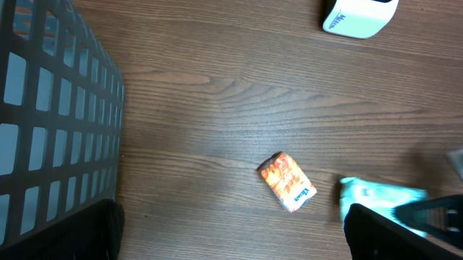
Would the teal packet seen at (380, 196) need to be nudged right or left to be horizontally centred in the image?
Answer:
left
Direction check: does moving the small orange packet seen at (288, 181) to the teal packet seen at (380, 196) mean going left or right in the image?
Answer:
right
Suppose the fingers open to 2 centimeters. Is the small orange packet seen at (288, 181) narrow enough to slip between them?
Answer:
No.
